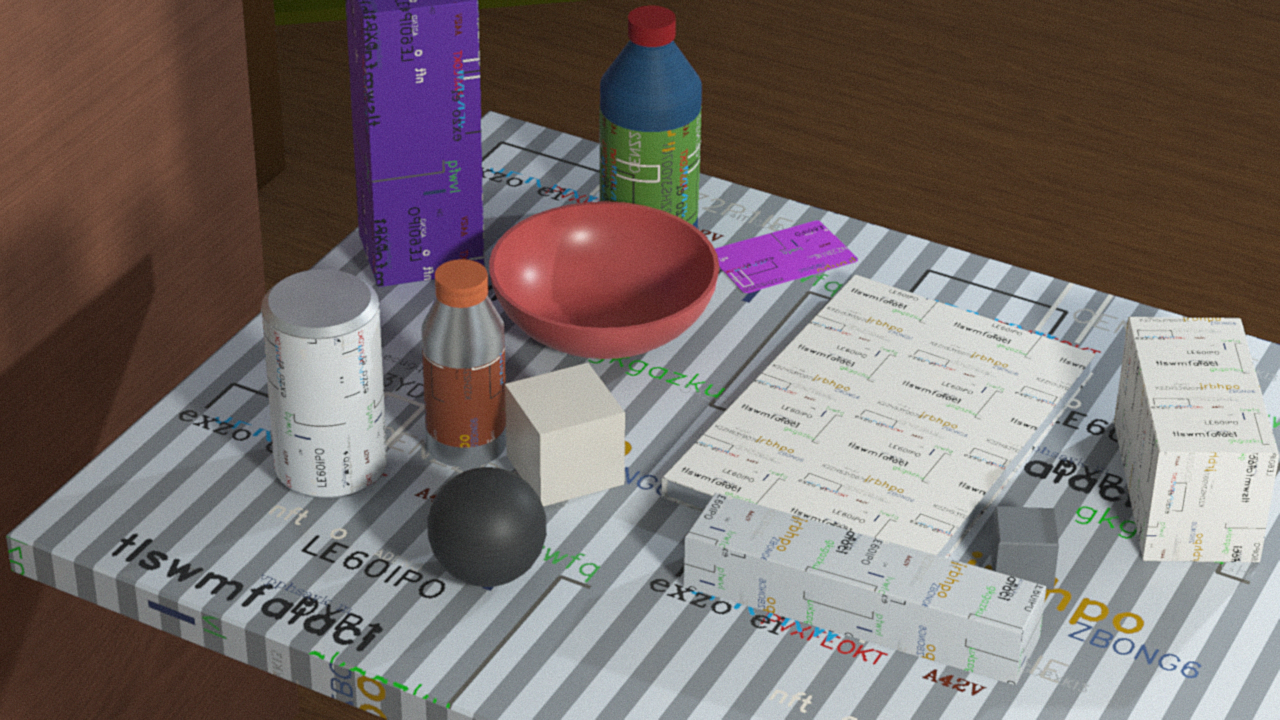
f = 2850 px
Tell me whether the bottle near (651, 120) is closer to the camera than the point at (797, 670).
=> no
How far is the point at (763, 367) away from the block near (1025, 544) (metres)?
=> 0.25 meters
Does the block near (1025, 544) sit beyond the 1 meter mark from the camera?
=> yes
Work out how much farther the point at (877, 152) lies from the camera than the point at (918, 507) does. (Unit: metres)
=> 1.64 meters
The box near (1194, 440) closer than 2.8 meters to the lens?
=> yes
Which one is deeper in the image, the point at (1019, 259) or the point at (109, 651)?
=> the point at (1019, 259)
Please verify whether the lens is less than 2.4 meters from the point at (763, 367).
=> yes
